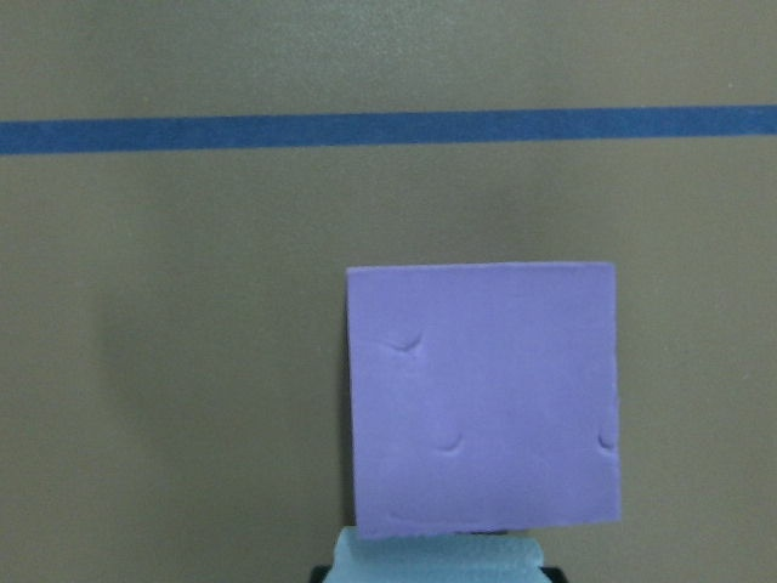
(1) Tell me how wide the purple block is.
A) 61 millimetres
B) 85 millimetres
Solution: A
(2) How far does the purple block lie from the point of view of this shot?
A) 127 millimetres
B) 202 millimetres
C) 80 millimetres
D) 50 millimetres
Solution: A
